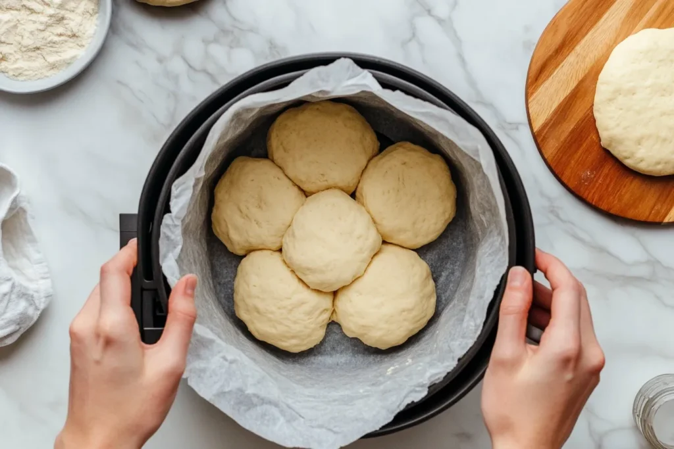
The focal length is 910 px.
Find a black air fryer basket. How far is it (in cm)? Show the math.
Location: (272, 81)
Edges: (153, 165), (531, 262)
Apparent size = sqrt((531 - 153)**2 + (262 - 165)**2) = 390 px
True size ~ 23.0 cm
Distance from the camera = focal length * true size / apparent size = 910 * 23.0 / 390 = 53.7 cm
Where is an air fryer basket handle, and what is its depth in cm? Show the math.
Location: (139, 292)
Edges: (123, 213), (153, 342)
Apparent size = sqrt((153 - 123)**2 + (342 - 213)**2) = 132 px
True size ~ 7.8 cm
Distance from the camera = focal length * true size / apparent size = 910 * 7.8 / 132 = 53.8 cm
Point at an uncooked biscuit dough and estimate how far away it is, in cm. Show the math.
Location: (322, 145)
Edges: (267, 140), (377, 150)
Apparent size = sqrt((377 - 267)**2 + (150 - 140)**2) = 110 px
True size ~ 7.4 cm
Distance from the camera = focal length * true size / apparent size = 910 * 7.4 / 110 = 61.2 cm
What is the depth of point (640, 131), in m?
0.613
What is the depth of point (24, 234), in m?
0.630
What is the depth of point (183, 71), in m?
0.629
